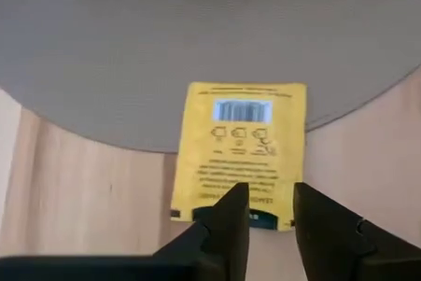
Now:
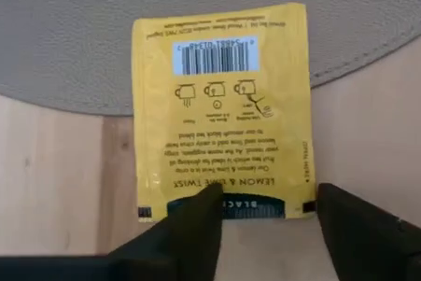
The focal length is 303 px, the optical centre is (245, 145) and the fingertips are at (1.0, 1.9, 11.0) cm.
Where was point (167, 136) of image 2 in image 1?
[200, 160]
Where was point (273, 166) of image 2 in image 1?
[272, 190]
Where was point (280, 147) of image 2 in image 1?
[279, 177]
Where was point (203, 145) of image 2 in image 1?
[225, 169]
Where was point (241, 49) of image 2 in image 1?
[260, 108]
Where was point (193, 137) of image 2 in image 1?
[219, 163]
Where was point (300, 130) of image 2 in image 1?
[294, 165]
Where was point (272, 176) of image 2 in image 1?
[271, 197]
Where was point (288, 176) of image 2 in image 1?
[282, 198]
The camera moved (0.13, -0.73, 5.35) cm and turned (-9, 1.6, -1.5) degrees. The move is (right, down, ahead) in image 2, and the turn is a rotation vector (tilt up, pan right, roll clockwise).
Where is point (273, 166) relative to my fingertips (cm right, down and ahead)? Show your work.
Same point in image 1: (272, 190)
Lens distortion: small
Corrected for the turn = (272, 190) rotated by (9, -1.6, 1.5) degrees = (263, 143)
Parallax in y = 143 - 166 = -23 px
Pixels from centre = 143 - 145 = -2 px
Depth = (focal length * move down - pixels from centre * move ahead) / parallax = (303 * (-0.73) - (-2) * 5.35) / (-23) = (-221.19 - (-10.7)) / (-23) = -210.49 / (-23) = 9.2 cm
Right of the camera = (x - centre x) * depth / focal length = (273 - 245) * 9.2 / 303 = 0.9 cm
Down from the camera = (y - centre y) * depth / focal length = (166 - 145) * 9.2 / 303 = 0.6 cm
Offset = (right, down, depth) - fingertips = (0.9, 0.6, 9.2) - (1.0, 1.9, 11.0) = (-0.1, -1.3, -1.8) cm
Is that point where the fingertips would close? no
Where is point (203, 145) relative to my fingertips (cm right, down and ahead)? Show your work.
Same point in image 1: (225, 169)
Lens distortion: too large to triangulate
Depth by eye ≈ 10.1 cm
Right of the camera = (x - centre x) * depth / focal length = (203 - 245) * 10.1 / 303 = -1.4 cm
Down from the camera = (y - centre y) * depth / focal length = (145 - 145) * 10.1 / 303 = 0.0 cm
Offset = (right, down, depth) - fingertips = (-1.4, 0.0, 10.1) - (1.0, 1.9, 11.0) = (-2.4, -1.9, -0.9) cm
Is that point where the fingertips would close? no
